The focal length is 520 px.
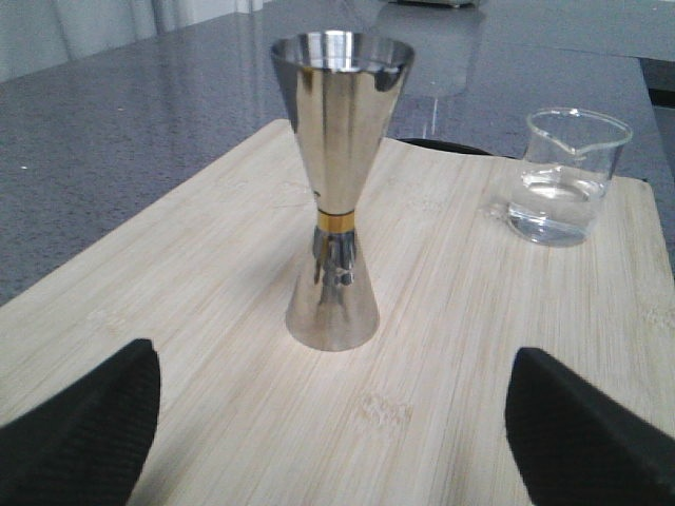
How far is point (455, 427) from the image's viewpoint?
0.18m

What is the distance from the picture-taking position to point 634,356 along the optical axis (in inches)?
8.45

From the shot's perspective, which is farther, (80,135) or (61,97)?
(61,97)

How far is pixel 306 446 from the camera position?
0.572ft

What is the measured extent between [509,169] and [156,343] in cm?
26.0

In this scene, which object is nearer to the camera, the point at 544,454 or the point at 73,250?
the point at 544,454

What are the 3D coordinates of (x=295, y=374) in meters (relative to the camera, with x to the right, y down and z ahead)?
(-0.016, 0.055, 0.200)

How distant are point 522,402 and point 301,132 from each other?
4.08 inches

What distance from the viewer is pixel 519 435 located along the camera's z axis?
10.3cm

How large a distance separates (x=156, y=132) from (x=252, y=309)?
0.859ft

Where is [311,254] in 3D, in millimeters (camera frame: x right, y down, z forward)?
(-11, 9, 206)

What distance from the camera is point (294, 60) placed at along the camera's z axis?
0.552 ft

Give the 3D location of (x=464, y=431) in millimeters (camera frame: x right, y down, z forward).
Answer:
(44, 70, 182)

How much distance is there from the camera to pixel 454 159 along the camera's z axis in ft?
1.22

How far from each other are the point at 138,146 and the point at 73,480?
0.37 meters

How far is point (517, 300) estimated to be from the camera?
242 millimetres

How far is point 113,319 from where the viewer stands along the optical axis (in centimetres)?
22.0

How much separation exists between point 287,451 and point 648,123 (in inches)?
18.99

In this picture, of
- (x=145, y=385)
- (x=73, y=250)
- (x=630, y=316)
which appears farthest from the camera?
(x=73, y=250)

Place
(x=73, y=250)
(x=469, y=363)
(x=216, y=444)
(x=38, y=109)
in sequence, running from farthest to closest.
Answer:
(x=38, y=109) > (x=73, y=250) > (x=469, y=363) > (x=216, y=444)

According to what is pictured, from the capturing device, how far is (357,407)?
18.9 centimetres

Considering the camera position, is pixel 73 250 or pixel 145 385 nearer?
pixel 145 385
